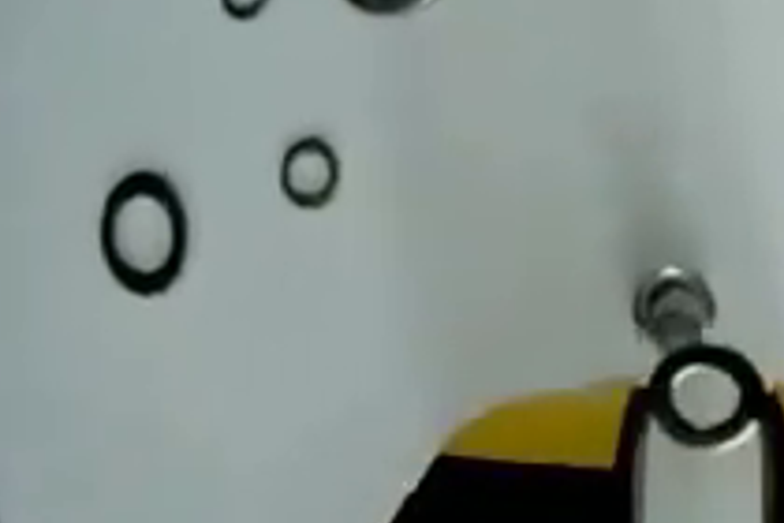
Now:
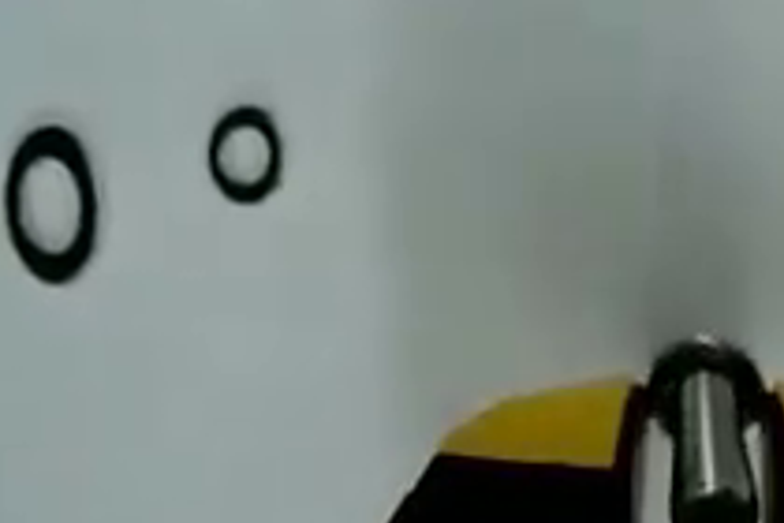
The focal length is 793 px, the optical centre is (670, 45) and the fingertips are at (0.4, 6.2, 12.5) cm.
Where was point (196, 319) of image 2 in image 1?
[272, 308]
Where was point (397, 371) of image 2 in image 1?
[428, 363]
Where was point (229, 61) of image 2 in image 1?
[289, 106]
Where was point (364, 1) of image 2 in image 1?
[391, 54]
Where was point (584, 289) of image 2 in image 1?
[582, 299]
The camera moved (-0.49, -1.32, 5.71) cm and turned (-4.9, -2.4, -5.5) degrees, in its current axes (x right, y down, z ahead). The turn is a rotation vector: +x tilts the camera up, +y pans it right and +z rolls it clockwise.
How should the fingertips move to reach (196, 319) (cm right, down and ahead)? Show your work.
In image 1: (272, 308)
Lens distortion: too large to triangulate
Estimated depth ≈ 13.5 cm
Right of the camera ≈ -9.8 cm
Down from the camera ≈ 5.6 cm
Offset = (right, down, depth) - fingertips = (-9.8, 5.6, 13.5) - (0.4, 6.2, 12.5) = (-10.2, -0.6, 1.0) cm
Between the fingers? no
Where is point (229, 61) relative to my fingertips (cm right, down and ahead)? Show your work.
In image 1: (289, 106)
Lens distortion: too large to triangulate
Estimated depth ≈ 14.4 cm
Right of the camera ≈ -9.0 cm
Down from the camera ≈ 0.3 cm
Offset = (right, down, depth) - fingertips = (-9.0, 0.3, 14.4) - (0.4, 6.2, 12.5) = (-9.4, -5.9, 1.9) cm
Between the fingers? no
